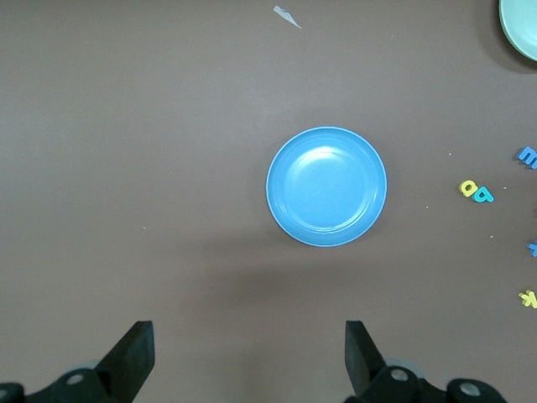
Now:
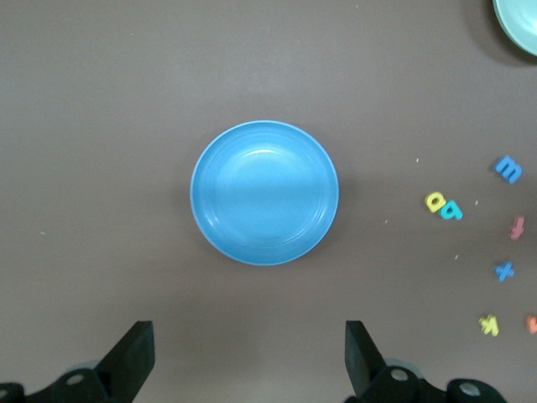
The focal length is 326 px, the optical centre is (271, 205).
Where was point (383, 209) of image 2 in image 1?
[424, 196]
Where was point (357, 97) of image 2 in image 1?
[396, 106]
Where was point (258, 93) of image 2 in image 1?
[316, 107]
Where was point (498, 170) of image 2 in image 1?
[521, 158]
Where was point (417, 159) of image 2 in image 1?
[450, 153]
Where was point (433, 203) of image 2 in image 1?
[466, 189]
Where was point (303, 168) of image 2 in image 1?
[355, 164]
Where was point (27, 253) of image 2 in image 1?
[131, 246]
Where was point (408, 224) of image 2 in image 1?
[446, 208]
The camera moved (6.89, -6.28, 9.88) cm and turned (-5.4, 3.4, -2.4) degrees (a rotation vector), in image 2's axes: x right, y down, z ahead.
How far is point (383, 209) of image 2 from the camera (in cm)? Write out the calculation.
In image 1: (424, 196)
Lens distortion: small
With the camera's turn undone = (424, 196) rotated by (5.4, -3.4, 2.4) degrees = (403, 172)
Disparity in y = 172 − 209 = -37 px
Pixels from centre = 172 − 205 = -33 px
Depth = (focal length × move down − pixels from centre × move ahead) ÷ disparity = (326 × (-6.28) − (-33) × 9.88) ÷ (-37) = (-2047.28 − (-326.04)) ÷ (-37) = -1721.24 ÷ (-37) = 46.5 cm
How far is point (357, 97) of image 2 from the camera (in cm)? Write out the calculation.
In image 1: (396, 106)
Lens distortion: small
With the camera's turn undone = (396, 106) rotated by (5.4, -3.4, 2.4) degrees = (383, 79)
Disparity in x = 383 − 357 = 26 px
Pixels from centre = 383 − 271 = 112 px
Depth = (focal length × move right − pixels from centre × move ahead) ÷ disparity = (326 × 6.89 − 112 × 9.88) ÷ 26 = (2246.14 − 1106.56) ÷ 26 = 1139.58 ÷ 26 = 43.8 cm
